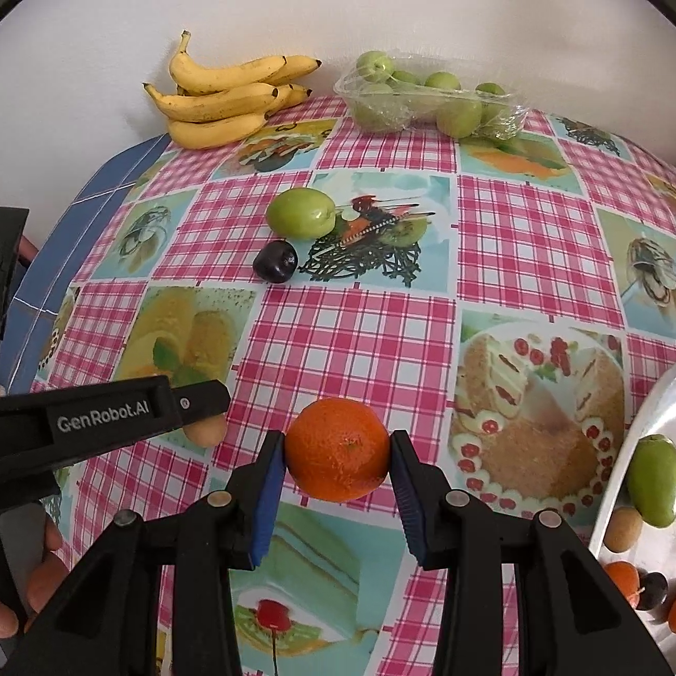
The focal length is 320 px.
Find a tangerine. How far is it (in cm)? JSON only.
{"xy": [336, 446], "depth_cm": 10.4}
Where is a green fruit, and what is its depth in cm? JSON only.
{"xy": [299, 212], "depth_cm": 19.2}
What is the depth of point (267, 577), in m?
0.138
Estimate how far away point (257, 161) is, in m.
0.276
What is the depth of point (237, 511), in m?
0.074
